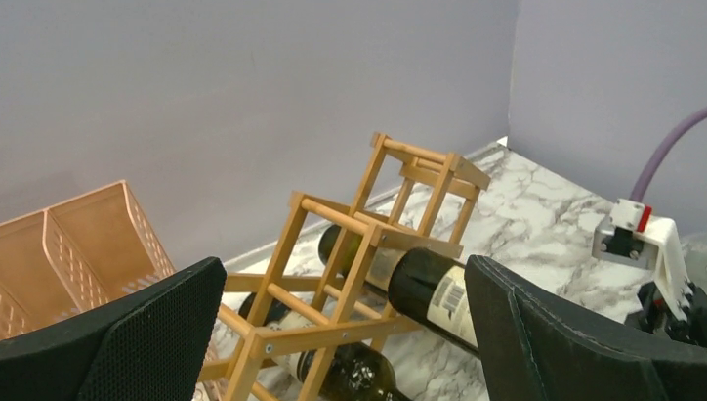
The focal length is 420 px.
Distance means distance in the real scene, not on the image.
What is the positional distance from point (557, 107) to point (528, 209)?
9.12 inches

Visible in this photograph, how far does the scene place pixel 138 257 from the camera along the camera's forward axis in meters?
0.530

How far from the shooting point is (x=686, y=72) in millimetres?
612

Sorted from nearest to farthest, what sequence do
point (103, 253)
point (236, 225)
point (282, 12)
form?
point (103, 253), point (282, 12), point (236, 225)

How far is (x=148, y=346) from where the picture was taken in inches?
3.79

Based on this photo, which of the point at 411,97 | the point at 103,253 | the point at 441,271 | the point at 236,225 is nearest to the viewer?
the point at 441,271

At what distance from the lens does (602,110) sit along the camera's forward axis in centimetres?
75.3

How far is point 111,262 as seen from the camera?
51.4 centimetres

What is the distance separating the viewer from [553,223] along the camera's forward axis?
2.384 ft

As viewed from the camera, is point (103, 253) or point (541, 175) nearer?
point (103, 253)

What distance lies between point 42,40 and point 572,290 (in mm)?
756

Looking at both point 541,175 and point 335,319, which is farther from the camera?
point 541,175

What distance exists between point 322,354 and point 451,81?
60.5 centimetres

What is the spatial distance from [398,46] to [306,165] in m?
0.260

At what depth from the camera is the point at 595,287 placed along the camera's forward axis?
0.605 m

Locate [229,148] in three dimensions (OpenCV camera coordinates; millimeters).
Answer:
(-192, -81, 666)

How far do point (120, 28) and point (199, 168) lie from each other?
0.700ft

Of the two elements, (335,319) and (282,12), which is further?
(282,12)

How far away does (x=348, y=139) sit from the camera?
0.769m

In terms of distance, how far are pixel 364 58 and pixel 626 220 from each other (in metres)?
0.525

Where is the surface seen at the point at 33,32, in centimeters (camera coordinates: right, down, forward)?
(-36.0, -18.8, 48.6)

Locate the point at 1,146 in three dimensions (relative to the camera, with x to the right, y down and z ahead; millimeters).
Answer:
(-427, -65, 520)

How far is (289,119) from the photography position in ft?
2.272
